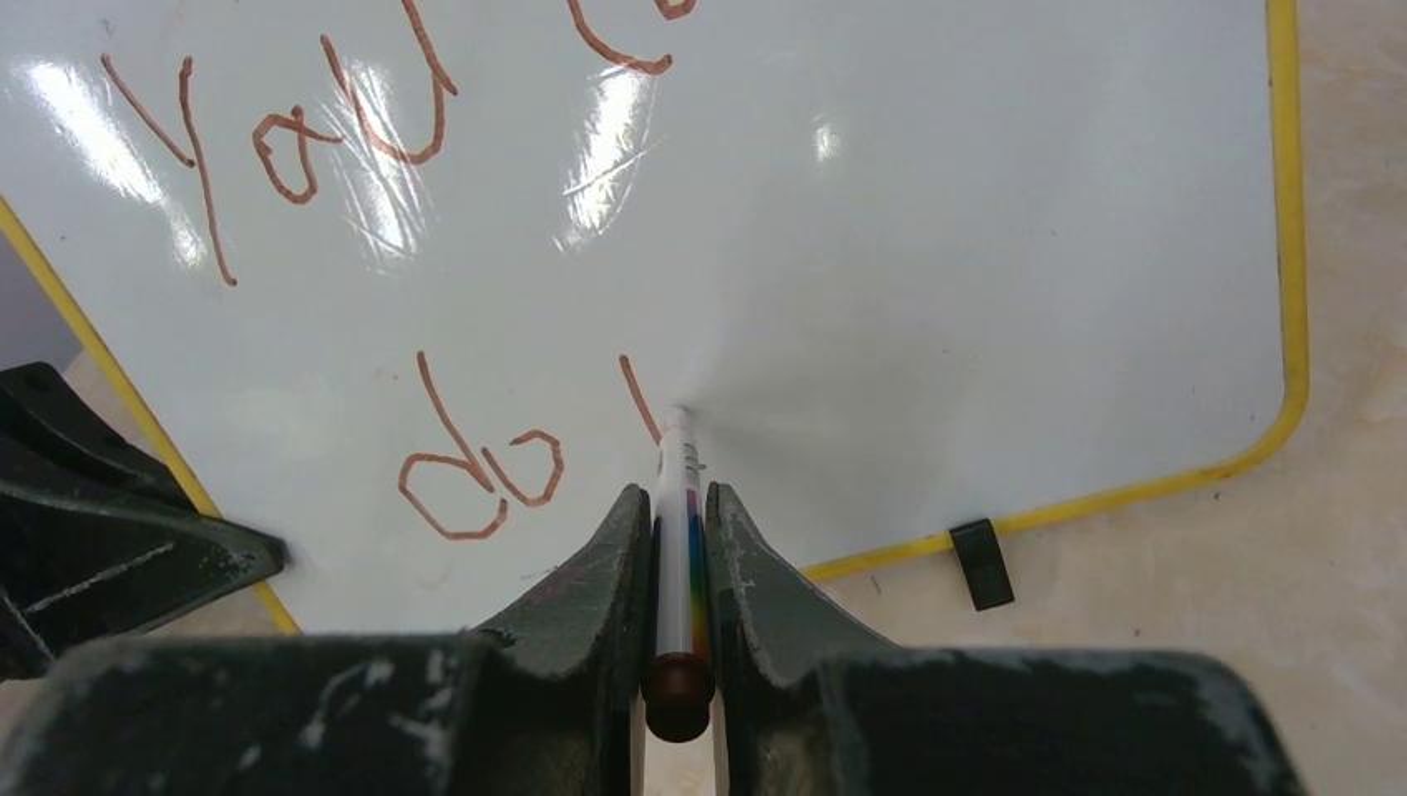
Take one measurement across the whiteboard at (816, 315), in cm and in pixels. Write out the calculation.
Physical span ~ 36.1 cm
Endpoints: (83, 315), (1280, 315)
Span in the image = 1280 - 83 = 1197 px
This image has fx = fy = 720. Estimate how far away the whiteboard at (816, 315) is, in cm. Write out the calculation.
Distance from the camera = focal length * physical span / span in the image = 720 * 36.1 / 1197 = 21.7 cm
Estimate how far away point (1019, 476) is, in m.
0.229
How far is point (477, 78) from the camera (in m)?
0.193
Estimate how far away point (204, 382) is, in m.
0.230
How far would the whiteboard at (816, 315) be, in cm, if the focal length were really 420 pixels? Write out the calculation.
Distance from the camera = focal length * physical span / span in the image = 420 * 36.1 / 1197 = 12.7 cm
